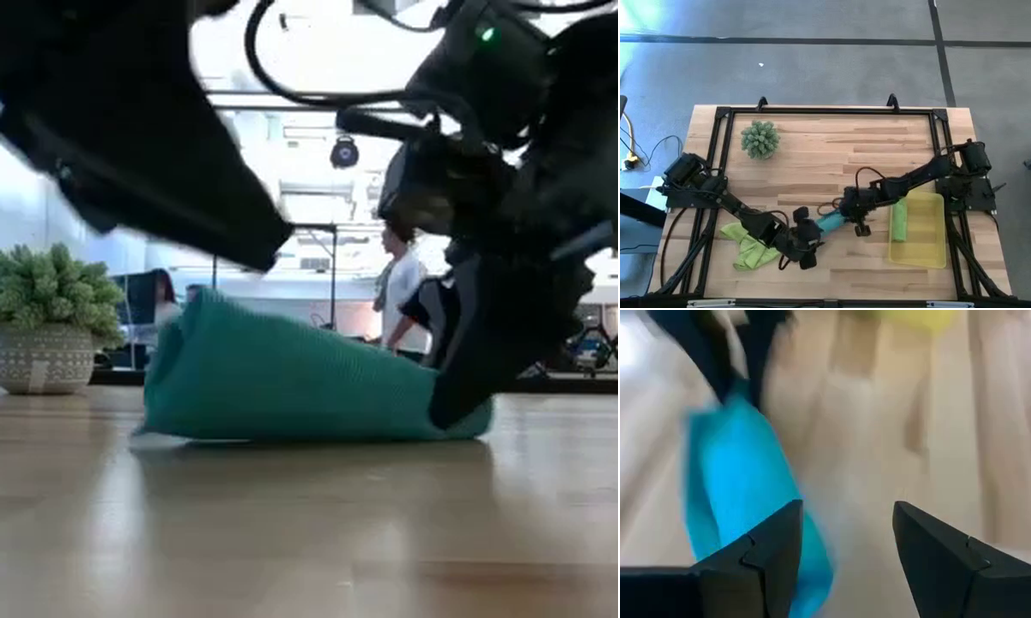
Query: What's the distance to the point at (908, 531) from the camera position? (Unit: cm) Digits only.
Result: 9.1
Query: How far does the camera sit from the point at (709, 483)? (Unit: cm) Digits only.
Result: 16.5
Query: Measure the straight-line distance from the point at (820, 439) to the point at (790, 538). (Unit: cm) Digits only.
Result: 12.7
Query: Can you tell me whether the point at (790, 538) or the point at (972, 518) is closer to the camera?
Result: point at (790, 538)
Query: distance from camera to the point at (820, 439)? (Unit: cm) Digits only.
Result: 20.1
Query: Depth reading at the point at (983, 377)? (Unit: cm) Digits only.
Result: 24.3
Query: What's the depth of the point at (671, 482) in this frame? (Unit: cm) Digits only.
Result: 17.8
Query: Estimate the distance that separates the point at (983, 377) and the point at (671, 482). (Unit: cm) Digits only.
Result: 26.3
